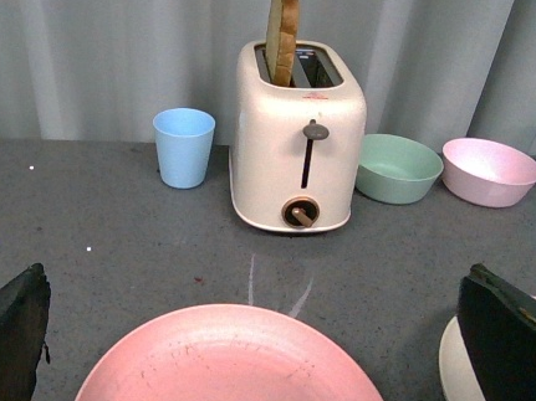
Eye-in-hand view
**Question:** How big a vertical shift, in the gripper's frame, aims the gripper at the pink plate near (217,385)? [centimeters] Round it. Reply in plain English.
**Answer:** In the tool frame, the up-or-down offset from the tool line to the pink plate near (217,385) is 27 cm down.

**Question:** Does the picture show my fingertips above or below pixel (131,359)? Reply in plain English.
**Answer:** The fingertips appear above pixel (131,359) in the picture.

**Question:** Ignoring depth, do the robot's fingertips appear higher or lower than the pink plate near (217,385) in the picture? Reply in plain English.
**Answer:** In the picture, the robot's fingertips appear higher than the pink plate near (217,385).

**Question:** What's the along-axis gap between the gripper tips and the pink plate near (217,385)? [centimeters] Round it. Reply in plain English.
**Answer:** Along the gripper's pointing direction, the pink plate near (217,385) lies ahead of the fingertips by 18 cm.

